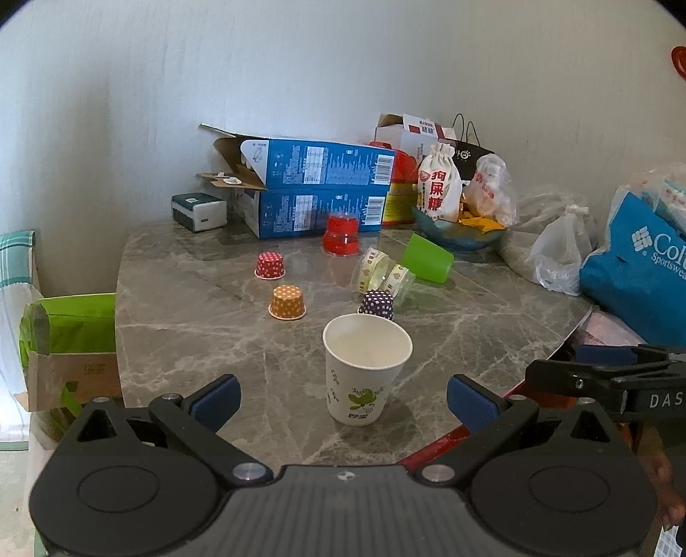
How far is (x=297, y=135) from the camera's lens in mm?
812

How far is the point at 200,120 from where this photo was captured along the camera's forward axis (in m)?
0.643

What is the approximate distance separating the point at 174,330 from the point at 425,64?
1141 mm

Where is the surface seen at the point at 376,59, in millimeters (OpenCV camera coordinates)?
(106, -771, 787)

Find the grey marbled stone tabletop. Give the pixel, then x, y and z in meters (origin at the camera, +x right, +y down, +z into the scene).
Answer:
[471, 342], at (0.174, 0.053, 0.404)

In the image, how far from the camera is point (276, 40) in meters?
0.620

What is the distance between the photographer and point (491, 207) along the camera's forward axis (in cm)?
67.1

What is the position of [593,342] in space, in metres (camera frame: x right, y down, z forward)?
(0.547, 0.086, 0.536)

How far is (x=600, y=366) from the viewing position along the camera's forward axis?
0.122 metres

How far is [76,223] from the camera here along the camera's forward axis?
570 mm

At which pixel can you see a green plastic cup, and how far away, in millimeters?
(428, 258), 522 millimeters

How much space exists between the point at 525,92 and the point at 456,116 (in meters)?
0.302

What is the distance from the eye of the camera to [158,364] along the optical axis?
29.9 centimetres

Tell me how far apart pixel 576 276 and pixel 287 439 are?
0.681m

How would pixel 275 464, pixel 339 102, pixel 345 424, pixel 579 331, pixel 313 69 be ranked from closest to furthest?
pixel 275 464 < pixel 345 424 < pixel 579 331 < pixel 313 69 < pixel 339 102

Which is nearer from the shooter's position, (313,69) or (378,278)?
(378,278)

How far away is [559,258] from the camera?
59.9 centimetres

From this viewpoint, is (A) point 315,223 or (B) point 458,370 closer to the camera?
(B) point 458,370

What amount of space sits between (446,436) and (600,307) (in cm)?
59.7

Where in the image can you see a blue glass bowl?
[458, 236]
